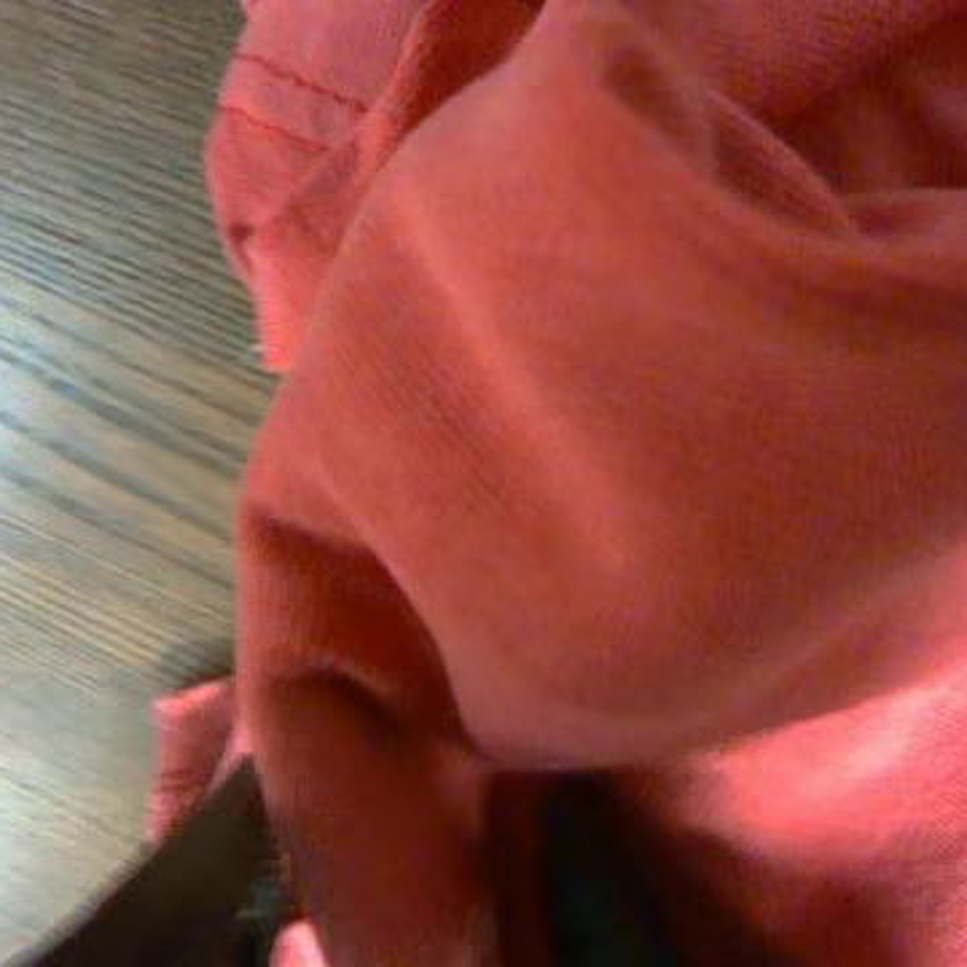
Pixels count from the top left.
the cloth at pixel (761, 509) distance from fingertips	48 millimeters.
